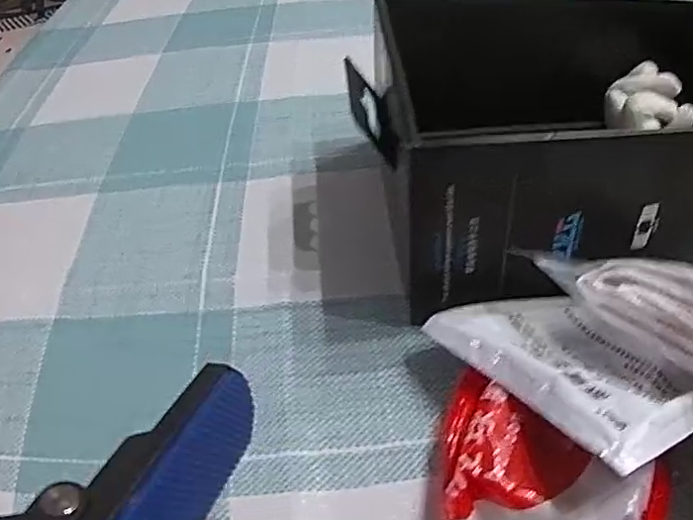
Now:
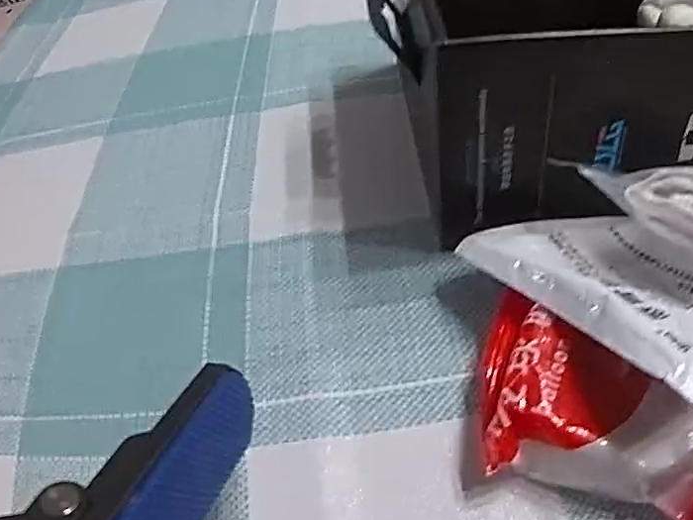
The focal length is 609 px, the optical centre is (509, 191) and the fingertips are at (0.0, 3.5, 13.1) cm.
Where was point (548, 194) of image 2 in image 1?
[509, 278]
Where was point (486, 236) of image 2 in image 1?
[451, 315]
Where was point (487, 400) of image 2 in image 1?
[447, 464]
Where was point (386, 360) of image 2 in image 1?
[358, 423]
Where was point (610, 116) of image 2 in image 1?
[569, 207]
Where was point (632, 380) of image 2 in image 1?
[575, 453]
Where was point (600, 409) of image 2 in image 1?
[547, 476]
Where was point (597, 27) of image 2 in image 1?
[561, 123]
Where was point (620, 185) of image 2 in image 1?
[573, 274]
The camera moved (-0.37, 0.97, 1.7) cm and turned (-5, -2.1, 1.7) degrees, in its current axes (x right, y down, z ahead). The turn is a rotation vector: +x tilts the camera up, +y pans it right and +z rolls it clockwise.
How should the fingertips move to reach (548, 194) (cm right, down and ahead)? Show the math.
Match in image 1: (509, 278)
Lens distortion: small
Corrected for the turn = (509, 278) rotated by (5, 2.1, -1.7) degrees = (533, 224)
Parallax in y = 224 - 194 = 30 px
Pixels from centre = 224 - 191 = 33 px
Depth = (focal length * move down - pixels from centre * move ahead) / parallax = (609 * 0.97 - 33 * 1.7) / 30 = (590.73 - 56.1) / 30 = 534.63 / 30 = 17.8 cm
Right of the camera = (x - centre x) * depth / focal length = (548 - 509) * 17.8 / 609 = 1.1 cm
Down from the camera = (y - centre y) * depth / focal length = (194 - 191) * 17.8 / 609 = 0.1 cm
From the fingertips = (right, down, depth) - fingertips = (1.1, 0.1, 17.8) - (0.0, 3.5, 13.1) = (1.1, -3.4, 4.7) cm
Between the fingers? no
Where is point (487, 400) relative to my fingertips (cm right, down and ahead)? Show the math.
Match in image 1: (447, 464)
Lens distortion: too large to triangulate
Depth ~ 13.7 cm
Right of the camera ~ -0.5 cm
Down from the camera ~ 4.9 cm
From the fingertips = (right, down, depth) - fingertips = (-0.5, 4.9, 13.7) - (0.0, 3.5, 13.1) = (-0.5, 1.4, 0.6) cm
Between the fingers? maybe
